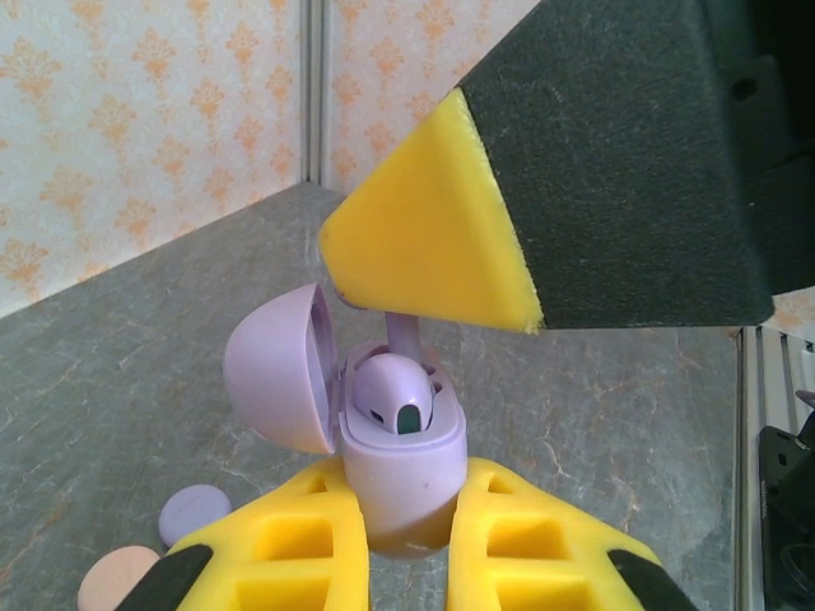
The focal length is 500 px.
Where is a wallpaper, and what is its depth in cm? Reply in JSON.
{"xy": [150, 111], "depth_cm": 61.3}
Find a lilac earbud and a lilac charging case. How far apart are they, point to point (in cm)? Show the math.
Lilac earbud: pixel (391, 385), depth ~ 7.5 cm
Lilac charging case: pixel (289, 391), depth ~ 7.0 cm
Offset in the image plane ~ 1.4 cm
Depth offset = 7.5 - 7.0 = 0.5 cm
Total distance = sqrt(offset in the image plane**2 + depth offset**2) = sqrt(1.4**2 + 0.5**2) = 1.5 cm
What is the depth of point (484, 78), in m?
0.06
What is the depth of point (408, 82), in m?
0.76
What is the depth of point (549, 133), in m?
0.06
